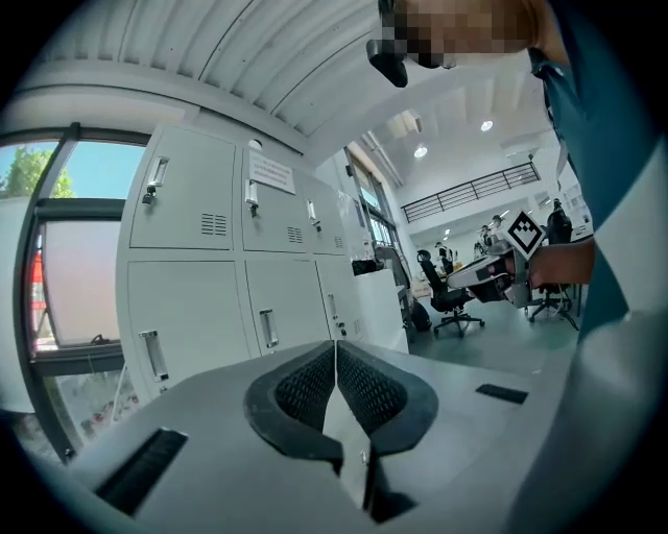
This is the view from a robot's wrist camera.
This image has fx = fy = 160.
| pixel column 232, row 148 vs the lockers at pixel column 209, row 272 closest | lockers at pixel column 209, row 272 |
| lens-to-pixel column 399, row 150 distance (feet) | 16.7 |
| pixel column 327, row 145 vs pixel column 461, row 168 farther | pixel column 461, row 168 |
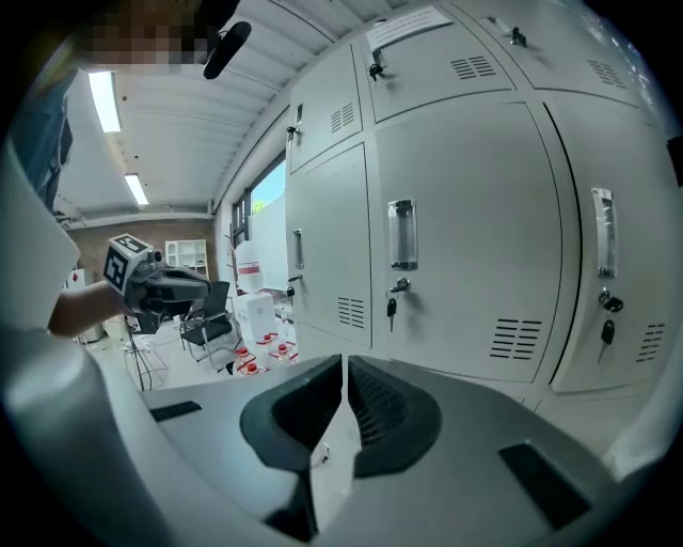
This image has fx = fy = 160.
| the door handle at pixel column 401, row 233 vs pixel column 467, row 259 closest | pixel column 467, row 259 |
| lens-to-pixel column 465, row 309 distance (feet) | 0.7 |
| pixel column 383, row 285 vs pixel column 274, row 156 farther | pixel column 274, row 156 |
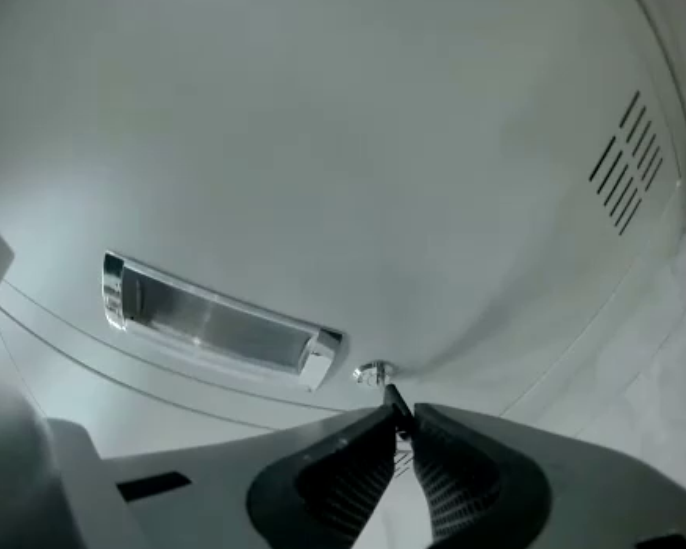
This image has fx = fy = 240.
| the grey locker door at pixel column 366, row 116 vs the recessed metal handle at pixel column 212, row 323 closest | grey locker door |
| lens-to-pixel column 264, row 126 distance (feet) | 0.3 |
